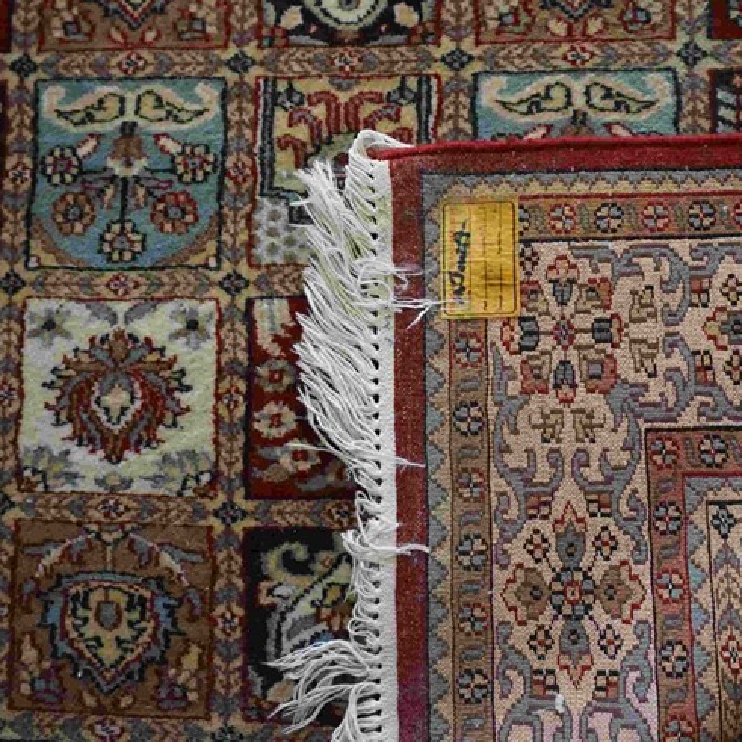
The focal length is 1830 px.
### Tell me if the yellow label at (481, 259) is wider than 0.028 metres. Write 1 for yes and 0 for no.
1

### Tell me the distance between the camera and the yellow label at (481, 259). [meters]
1.39 metres

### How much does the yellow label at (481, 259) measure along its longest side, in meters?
0.09 metres

